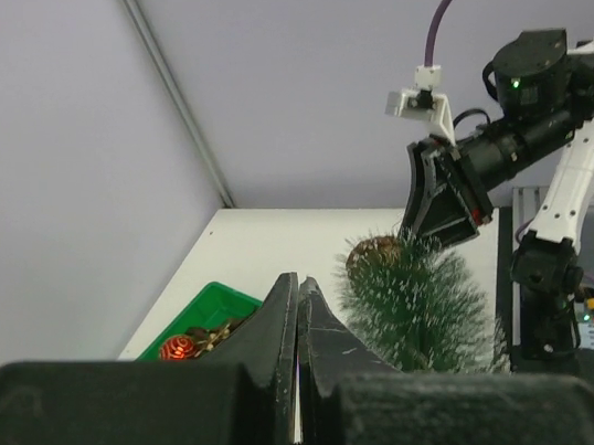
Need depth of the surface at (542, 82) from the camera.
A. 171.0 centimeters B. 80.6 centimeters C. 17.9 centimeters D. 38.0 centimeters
D
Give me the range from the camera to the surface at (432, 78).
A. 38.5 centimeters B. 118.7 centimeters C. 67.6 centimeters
A
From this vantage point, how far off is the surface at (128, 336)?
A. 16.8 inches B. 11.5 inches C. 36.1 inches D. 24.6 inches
C
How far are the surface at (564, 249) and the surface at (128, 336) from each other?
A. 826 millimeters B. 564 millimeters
A
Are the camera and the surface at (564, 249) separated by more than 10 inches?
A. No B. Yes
B
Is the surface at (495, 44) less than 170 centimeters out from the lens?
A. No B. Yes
B
